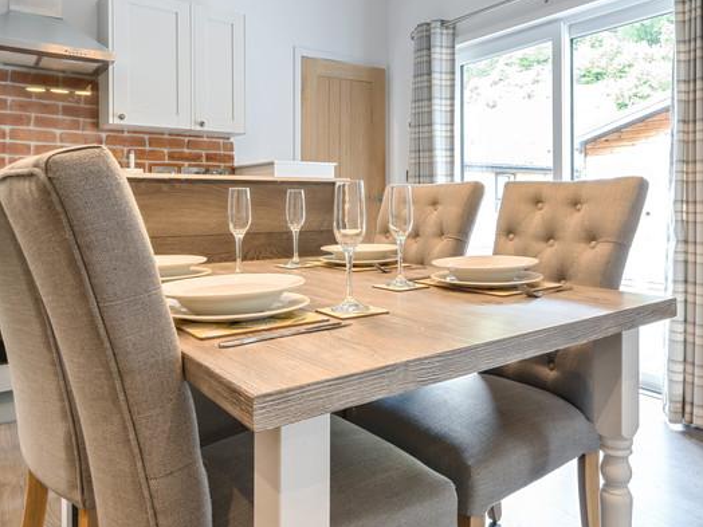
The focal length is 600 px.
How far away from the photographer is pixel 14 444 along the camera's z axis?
275 cm

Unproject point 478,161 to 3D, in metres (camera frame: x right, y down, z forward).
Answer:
(0.91, -0.73, 4.13)

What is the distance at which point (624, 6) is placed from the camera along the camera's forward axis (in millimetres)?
2964

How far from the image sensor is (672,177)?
8.38 ft

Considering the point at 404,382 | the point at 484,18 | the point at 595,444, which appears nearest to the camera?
the point at 404,382

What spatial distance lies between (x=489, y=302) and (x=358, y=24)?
3949 mm

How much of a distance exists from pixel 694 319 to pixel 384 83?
305 cm

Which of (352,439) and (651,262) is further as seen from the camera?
(651,262)

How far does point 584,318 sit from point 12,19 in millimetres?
3417

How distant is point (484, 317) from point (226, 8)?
3756mm

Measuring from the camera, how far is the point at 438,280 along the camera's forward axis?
1455mm

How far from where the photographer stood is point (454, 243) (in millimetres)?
1980

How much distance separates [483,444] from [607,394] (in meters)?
0.27

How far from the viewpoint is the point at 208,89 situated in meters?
3.89

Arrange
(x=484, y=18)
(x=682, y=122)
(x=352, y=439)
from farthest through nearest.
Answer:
(x=484, y=18) → (x=682, y=122) → (x=352, y=439)

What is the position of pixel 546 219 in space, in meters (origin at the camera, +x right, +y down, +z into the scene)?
(0.58, -0.13, 1.70)

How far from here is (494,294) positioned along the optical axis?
4.23 feet

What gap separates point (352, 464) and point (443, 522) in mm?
182

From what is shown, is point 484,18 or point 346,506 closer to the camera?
point 346,506

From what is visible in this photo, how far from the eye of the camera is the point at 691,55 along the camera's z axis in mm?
2393

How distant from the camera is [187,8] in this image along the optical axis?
3.77 m

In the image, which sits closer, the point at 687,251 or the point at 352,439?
the point at 352,439

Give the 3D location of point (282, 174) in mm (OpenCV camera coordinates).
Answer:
(-409, -558, 3744)
